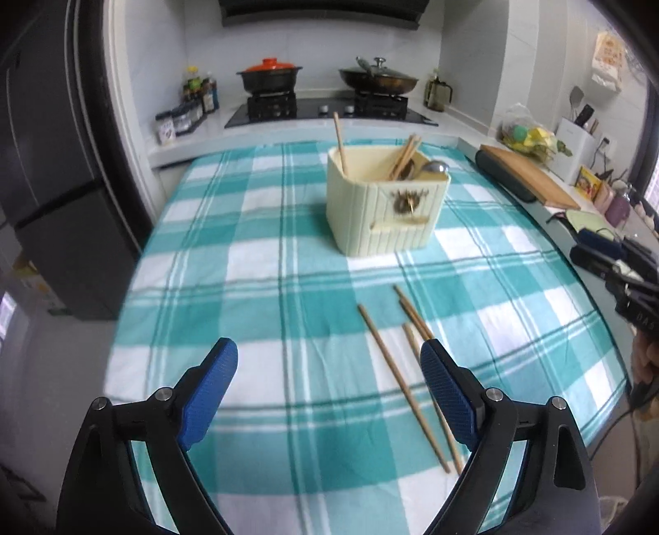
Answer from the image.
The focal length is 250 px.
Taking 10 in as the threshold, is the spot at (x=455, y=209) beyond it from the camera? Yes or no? yes
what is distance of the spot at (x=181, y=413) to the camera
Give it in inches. around 2.4 in
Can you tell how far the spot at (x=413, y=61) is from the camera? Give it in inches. around 35.5 in
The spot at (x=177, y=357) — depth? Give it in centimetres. around 25.8 cm
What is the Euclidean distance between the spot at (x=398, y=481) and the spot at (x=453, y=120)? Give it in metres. around 1.236 m
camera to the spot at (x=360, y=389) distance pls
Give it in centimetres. around 24.7 cm
